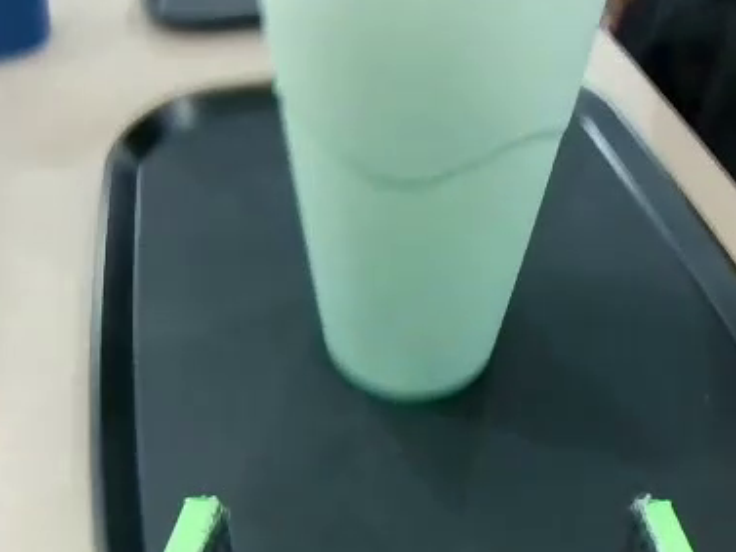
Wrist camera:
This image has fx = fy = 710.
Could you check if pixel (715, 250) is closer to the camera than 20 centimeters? No
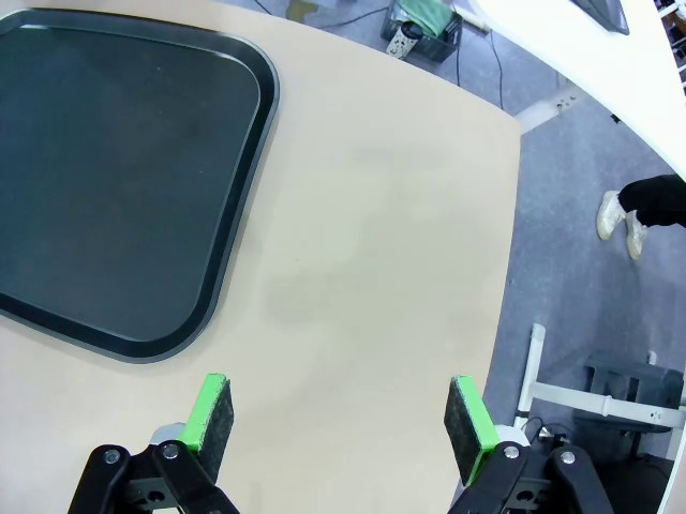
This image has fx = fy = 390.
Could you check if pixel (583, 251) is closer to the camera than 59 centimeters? No
